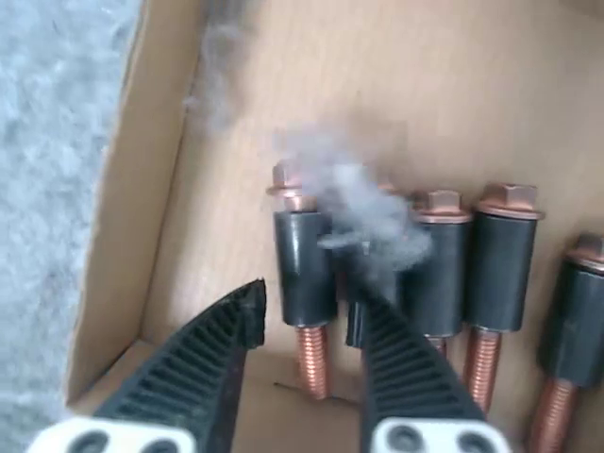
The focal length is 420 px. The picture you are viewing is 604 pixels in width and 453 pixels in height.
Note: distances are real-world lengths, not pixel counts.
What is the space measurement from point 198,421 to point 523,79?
0.143 metres

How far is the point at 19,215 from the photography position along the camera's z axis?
0.502ft

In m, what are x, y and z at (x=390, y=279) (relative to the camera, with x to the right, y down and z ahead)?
(0.025, 0.017, 0.134)

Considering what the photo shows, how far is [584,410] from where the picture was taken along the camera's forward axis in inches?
5.55

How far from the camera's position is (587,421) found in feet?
0.464

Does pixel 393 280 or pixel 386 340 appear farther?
pixel 393 280

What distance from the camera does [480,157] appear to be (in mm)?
146

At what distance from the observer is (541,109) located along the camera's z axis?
145 millimetres

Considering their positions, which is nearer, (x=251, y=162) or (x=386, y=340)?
(x=386, y=340)

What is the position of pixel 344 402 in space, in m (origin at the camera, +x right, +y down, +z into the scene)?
(0.012, 0.064, 0.155)

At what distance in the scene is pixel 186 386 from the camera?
88mm

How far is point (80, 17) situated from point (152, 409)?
0.134 metres

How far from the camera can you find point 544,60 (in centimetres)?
14.5

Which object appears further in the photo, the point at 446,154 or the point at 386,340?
the point at 446,154

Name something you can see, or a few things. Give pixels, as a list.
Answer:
- cardboard box [133,188]

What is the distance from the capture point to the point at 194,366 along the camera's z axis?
0.093 m

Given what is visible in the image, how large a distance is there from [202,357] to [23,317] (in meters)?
0.100

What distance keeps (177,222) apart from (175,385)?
2.91 inches
